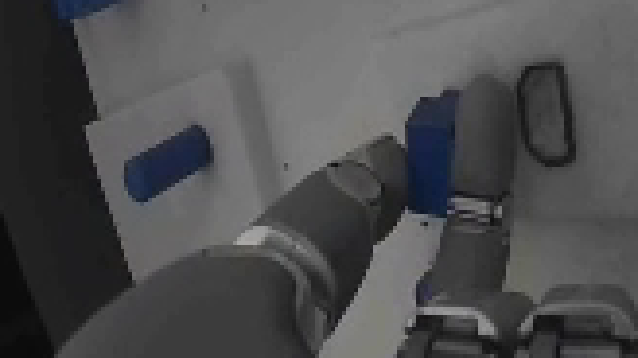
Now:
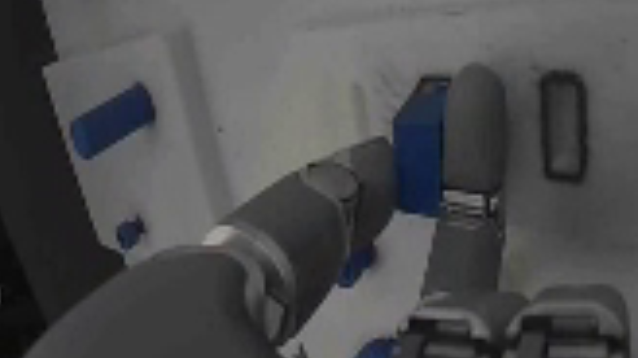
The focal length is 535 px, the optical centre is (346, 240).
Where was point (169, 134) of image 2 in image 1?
[228, 175]
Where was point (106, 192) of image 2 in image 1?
[154, 253]
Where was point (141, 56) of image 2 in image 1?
[197, 95]
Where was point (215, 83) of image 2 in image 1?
[280, 117]
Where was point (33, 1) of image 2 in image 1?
[70, 58]
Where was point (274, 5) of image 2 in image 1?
[349, 21]
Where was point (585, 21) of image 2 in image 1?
out of view
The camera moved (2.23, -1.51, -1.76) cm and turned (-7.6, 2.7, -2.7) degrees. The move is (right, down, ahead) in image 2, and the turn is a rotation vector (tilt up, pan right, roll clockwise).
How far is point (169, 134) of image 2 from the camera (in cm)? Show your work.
Match in image 1: (228, 175)
Lens distortion: too large to triangulate
Estimated depth ≈ 23.9 cm
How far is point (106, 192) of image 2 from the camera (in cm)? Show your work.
Match in image 1: (154, 253)
Lens distortion: too large to triangulate
Estimated depth ≈ 30.9 cm
